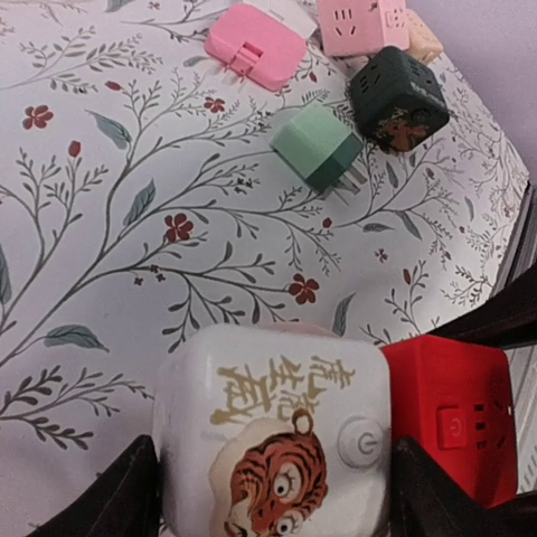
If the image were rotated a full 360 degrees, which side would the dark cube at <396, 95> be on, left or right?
Right.

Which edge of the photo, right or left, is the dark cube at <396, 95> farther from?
Left.

